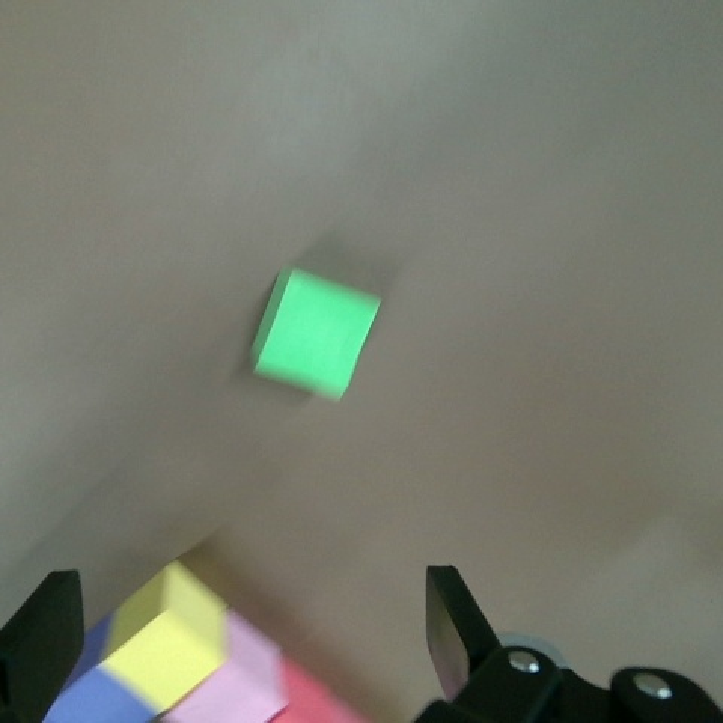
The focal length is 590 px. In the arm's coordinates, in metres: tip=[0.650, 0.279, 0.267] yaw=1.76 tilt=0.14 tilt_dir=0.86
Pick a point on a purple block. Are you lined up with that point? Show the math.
Purple block: pixel (244, 692)
Spot straight below the gripper: (241, 364)
Gap right in the image ≈ -0.007 m
Gap up in the image ≈ -0.233 m
Image right, in the arm's axes = (cos(yaw), sin(yaw)) = (cos(1.76), sin(1.76)) = (-0.188, 0.982)
Image up, in the arm's axes = (-sin(yaw), cos(yaw)) = (-0.982, -0.188)
Move = gap right × image right + gap up × image up = -0.007 × (-0.188, 0.982) + (-0.233) × (-0.982, -0.188) = (0.230, 0.037) m
Goal = tip + move = (0.650, 0.279) + (0.230, 0.037) = (0.880, 0.316) m
Length of the move = √(0.230² + 0.037²) = 0.233 m
Lined up (within 0.02 m)? 0.233 ≥ 0.02, so no
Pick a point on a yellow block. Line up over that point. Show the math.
Yellow block: pixel (166, 633)
Spot straight below the gripper: (241, 364)
Gap right in the image ≈ -0.059 m
Gap up in the image ≈ -0.174 m
Image right, in the arm's axes = (cos(yaw), sin(yaw)) = (cos(1.76), sin(1.76)) = (-0.188, 0.982)
Image up, in the arm's axes = (-sin(yaw), cos(yaw)) = (-0.982, -0.188)
Move = gap right × image right + gap up × image up = -0.059 × (-0.188, 0.982) + (-0.174) × (-0.982, -0.188) = (0.182, -0.025) m
Goal = tip + move = (0.650, 0.279) + (0.182, -0.025) = (0.832, 0.254) m
Length of the move = √(0.182² + (-0.025)²) = 0.184 m
Already lined up (within 0.02 m)? 0.184 ≥ 0.02, so no
